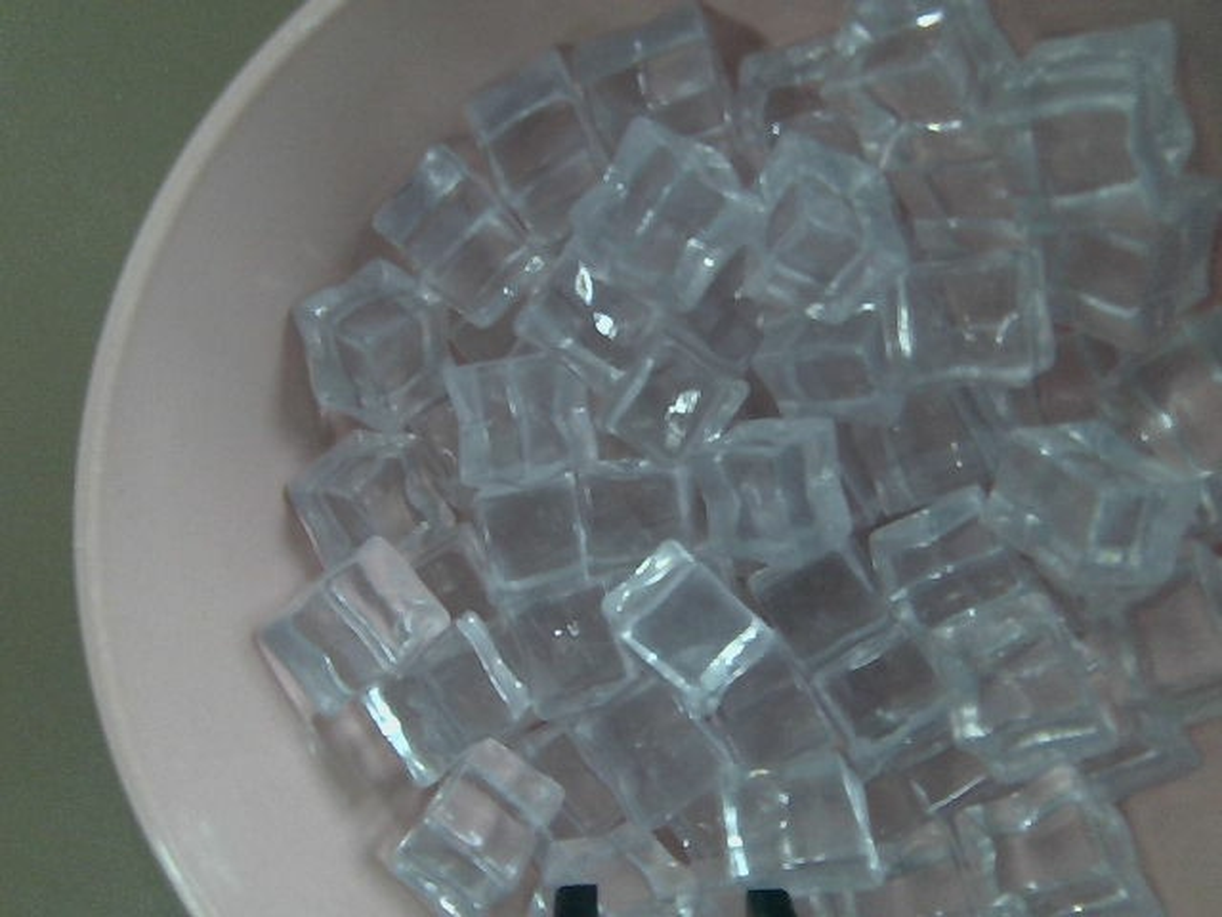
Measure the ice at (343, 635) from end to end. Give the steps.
Physical size ≈ 3.1 cm
Endpoints: (283, 685), (417, 577)
Size in pixels = √((417 - 283)² + (685 - 577)²) = 172 px
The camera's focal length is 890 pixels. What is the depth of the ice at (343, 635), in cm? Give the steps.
Distance from the camera = focal length × physical size / size in pixels = 890 × 3.1 / 172 = 16.0 cm
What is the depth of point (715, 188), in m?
0.156
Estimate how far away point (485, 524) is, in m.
0.172
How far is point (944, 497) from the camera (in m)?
0.163
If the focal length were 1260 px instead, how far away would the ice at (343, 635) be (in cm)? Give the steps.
Distance from the camera = focal length × physical size / size in pixels = 1260 × 3.1 / 172 = 22.7 cm
